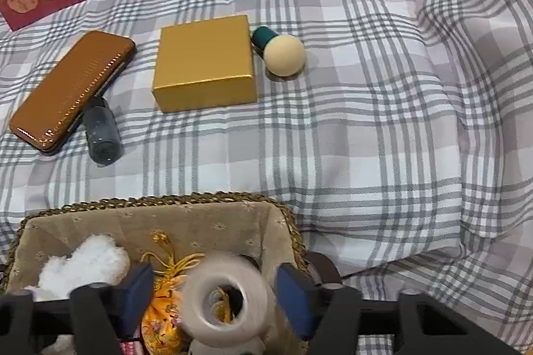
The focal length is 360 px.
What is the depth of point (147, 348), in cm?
26.2
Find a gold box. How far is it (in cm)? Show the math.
Pixel: (204, 66)
Endpoints: (155, 69), (252, 58)
Span in the image = √((252 - 155)² + (69 - 58)²) = 98 px
Actual span ≈ 8.3 cm
Distance from the camera = focal length × actual span / span in the image = 360 × 8.3 / 98 = 30.5 cm
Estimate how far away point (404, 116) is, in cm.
25.9
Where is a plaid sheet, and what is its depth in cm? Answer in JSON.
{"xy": [428, 153], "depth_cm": 24.3}
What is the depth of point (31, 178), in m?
0.307
